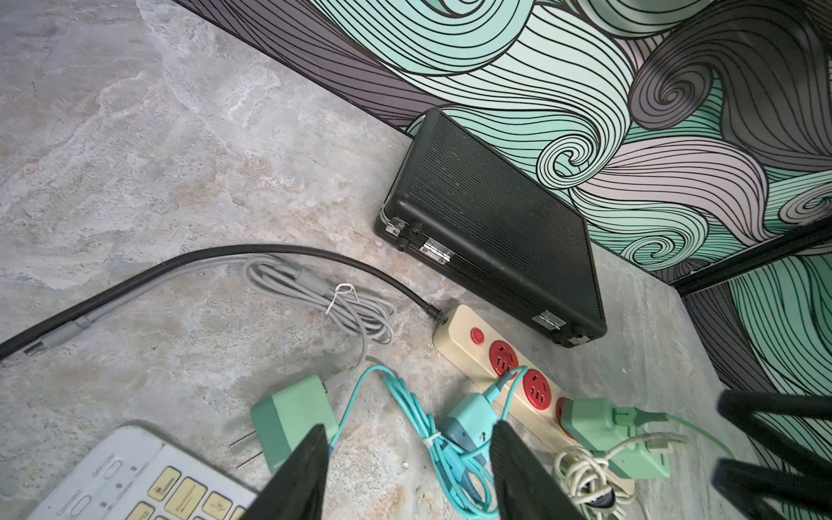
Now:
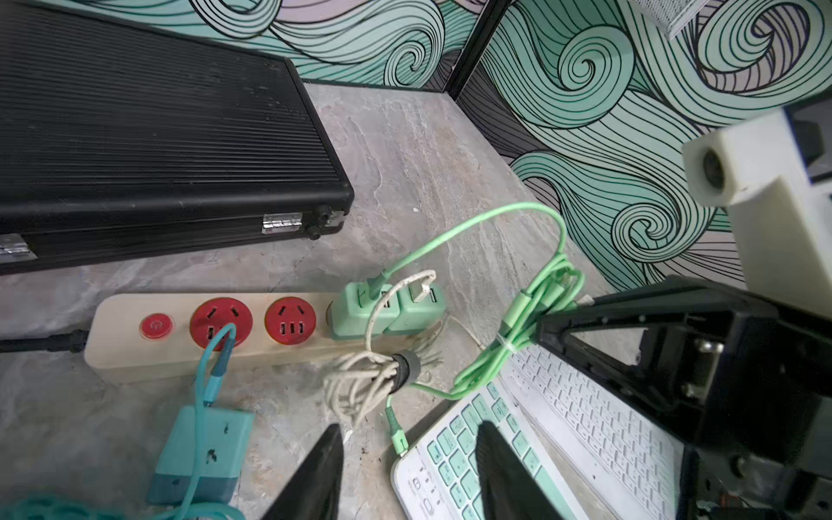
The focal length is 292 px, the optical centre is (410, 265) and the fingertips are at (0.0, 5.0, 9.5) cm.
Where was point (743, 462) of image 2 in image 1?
out of view
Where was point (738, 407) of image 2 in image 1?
out of view
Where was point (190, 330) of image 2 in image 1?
[488, 351]
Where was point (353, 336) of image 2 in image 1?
[584, 440]
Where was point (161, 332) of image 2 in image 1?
[478, 341]
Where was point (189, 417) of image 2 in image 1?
[480, 403]
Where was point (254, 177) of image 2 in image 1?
[555, 285]
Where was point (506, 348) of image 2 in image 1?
out of view
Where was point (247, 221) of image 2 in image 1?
[533, 306]
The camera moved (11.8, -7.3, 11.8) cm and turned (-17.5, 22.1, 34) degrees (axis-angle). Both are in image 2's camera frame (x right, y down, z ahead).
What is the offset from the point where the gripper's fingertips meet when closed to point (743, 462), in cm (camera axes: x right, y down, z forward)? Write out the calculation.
Match in image 1: out of view, so can't triangulate
Estimated depth ≈ 11.8 cm
Right of the camera ≈ 13.5 cm
Down from the camera ≈ 7.5 cm
Offset = (right, down, depth) − fingertips = (13.5, 7.5, 11.8) − (0.0, 5.0, 9.5) = (13.5, 2.5, 2.3) cm
Between the fingers? no
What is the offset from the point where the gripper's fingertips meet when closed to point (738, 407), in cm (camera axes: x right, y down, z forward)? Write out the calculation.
Match in image 1: out of view, so can't triangulate
Estimated depth ≈ 12.2 cm
Right of the camera ≈ 13.8 cm
Down from the camera ≈ 5.6 cm
Offset = (right, down, depth) − fingertips = (13.8, 5.6, 12.2) − (0.0, 5.0, 9.5) = (13.8, 0.6, 2.7) cm
Between the fingers? no
